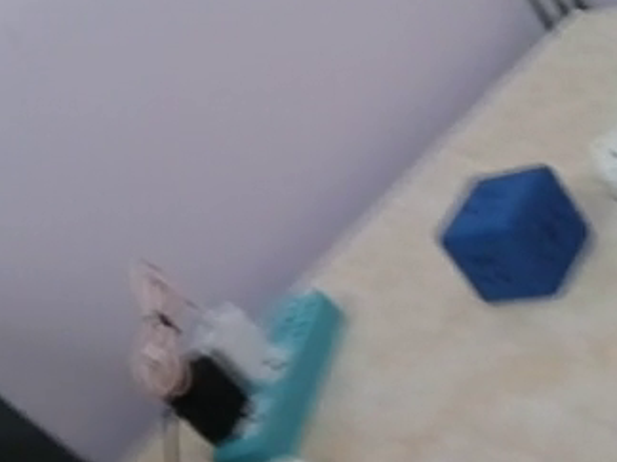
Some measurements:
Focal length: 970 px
Tell me whether the teal power strip is left or right of the blue cube socket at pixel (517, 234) in the image.
a: left
b: right

a

In the image, does the blue cube socket appear up or down from the teal power strip?
a: up
b: down

a

From what you can see, is the blue cube socket narrow enough to fit between fingers opened to 5 in?
a: No
b: Yes

b

